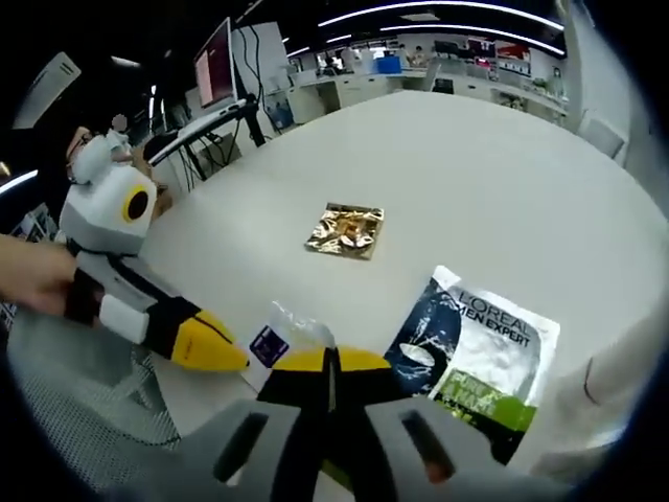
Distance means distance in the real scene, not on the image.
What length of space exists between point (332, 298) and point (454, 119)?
51.8cm

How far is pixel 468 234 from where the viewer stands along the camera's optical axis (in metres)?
0.172

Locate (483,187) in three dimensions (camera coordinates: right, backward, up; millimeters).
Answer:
(181, -212, 75)

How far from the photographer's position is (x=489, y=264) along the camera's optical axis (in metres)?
0.146

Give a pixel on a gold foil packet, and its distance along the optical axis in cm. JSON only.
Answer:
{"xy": [345, 230], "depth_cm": 20.9}

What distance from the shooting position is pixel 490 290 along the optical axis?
131 mm

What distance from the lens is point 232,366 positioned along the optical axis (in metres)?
0.113

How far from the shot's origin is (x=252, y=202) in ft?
0.961

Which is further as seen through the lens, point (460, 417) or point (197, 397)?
point (197, 397)

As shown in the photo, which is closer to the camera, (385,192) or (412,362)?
(412,362)

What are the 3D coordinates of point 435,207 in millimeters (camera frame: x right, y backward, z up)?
(105, -205, 43)

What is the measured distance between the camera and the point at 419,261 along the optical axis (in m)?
0.166

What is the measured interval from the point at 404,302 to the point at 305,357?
8.3cm

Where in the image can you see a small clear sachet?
(280, 335)

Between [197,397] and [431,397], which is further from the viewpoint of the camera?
[197,397]

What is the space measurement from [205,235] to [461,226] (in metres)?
0.307

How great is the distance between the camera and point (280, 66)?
9.078 feet

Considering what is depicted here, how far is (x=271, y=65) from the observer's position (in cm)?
274.1

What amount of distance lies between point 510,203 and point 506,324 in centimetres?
15.4

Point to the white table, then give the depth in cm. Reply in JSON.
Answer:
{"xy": [502, 158], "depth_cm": 25.3}
